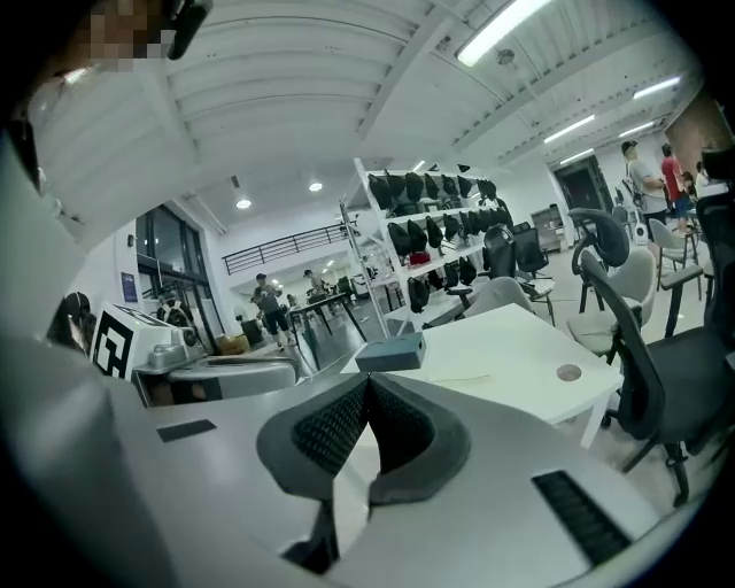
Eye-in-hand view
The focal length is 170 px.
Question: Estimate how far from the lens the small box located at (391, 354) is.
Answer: 22.6 in, roughly.

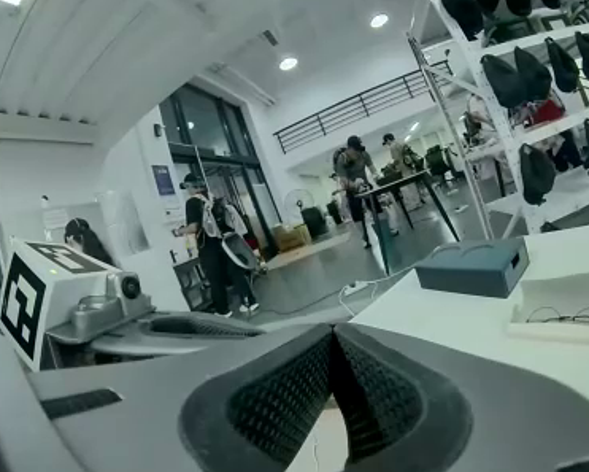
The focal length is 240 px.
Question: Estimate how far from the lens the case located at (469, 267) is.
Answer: 17.0 in, roughly.

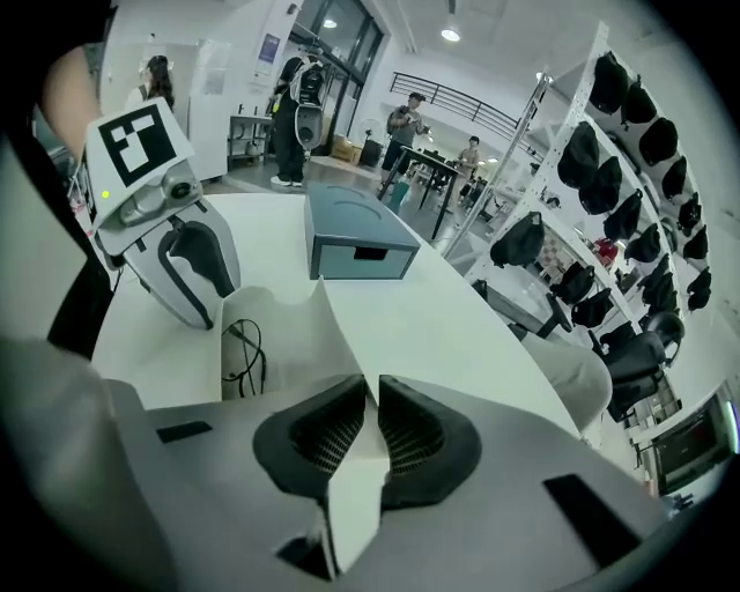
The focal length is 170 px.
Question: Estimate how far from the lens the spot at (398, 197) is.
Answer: 94.7 in, roughly.

